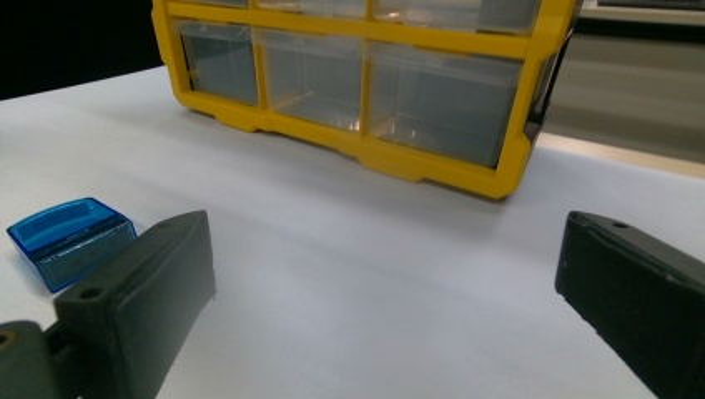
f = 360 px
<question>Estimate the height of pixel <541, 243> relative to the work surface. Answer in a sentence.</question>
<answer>Its height is 0.0 inches.</answer>
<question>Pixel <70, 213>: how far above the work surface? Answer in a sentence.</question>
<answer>Its height is 0.7 inches.</answer>
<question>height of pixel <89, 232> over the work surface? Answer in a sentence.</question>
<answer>It's 0.9 inches up.</answer>
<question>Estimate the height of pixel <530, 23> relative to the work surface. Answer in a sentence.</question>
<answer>Its height is 5.1 inches.</answer>
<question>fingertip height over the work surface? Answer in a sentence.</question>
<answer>The tips are 3.5 inches up.</answer>
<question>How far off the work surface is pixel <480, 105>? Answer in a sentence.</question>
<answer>Its height is 2.8 inches.</answer>
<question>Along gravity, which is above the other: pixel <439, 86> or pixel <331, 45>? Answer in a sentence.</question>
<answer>Pixel <331, 45> is higher.</answer>
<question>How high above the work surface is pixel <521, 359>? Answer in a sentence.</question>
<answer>Its height is 0.0 inches.</answer>
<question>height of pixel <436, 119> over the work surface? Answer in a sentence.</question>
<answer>It's 2.1 inches up.</answer>
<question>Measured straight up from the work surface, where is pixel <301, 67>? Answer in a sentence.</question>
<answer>Its height is 2.9 inches.</answer>
